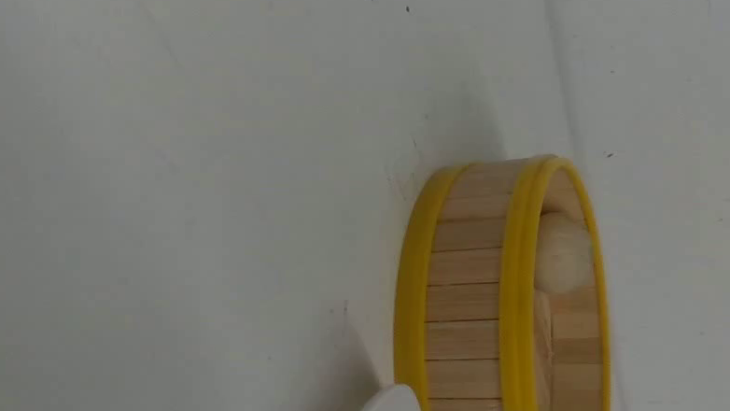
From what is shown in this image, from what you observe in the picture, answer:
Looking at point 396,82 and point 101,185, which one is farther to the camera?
point 396,82

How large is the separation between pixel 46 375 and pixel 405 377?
0.754ft

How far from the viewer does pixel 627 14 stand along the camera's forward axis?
75.7 centimetres

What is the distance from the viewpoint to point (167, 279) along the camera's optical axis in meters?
0.241

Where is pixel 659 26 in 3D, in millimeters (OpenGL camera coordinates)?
(261, 158, -754)

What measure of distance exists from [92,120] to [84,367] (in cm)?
6.3

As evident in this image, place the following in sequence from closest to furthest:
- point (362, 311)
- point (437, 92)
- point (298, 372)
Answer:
1. point (298, 372)
2. point (362, 311)
3. point (437, 92)

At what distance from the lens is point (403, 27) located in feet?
1.422

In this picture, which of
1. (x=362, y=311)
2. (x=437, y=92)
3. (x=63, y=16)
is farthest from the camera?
(x=437, y=92)

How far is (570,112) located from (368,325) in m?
0.517

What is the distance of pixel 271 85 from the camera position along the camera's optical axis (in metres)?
0.304

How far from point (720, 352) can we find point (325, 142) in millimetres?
729

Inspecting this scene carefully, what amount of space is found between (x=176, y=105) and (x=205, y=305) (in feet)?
0.199

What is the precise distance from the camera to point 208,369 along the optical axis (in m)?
0.255

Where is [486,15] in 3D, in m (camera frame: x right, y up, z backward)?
(0.083, 0.130, -0.585)

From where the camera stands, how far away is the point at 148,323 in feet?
0.761

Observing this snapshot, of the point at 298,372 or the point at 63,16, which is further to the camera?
the point at 298,372

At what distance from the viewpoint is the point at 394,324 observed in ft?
1.310

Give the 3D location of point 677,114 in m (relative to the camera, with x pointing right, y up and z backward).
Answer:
(0.292, 0.085, -0.791)

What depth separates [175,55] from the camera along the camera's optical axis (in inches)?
10.04

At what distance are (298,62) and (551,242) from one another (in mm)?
265

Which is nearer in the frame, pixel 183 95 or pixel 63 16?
pixel 63 16

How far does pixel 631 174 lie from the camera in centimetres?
83.6
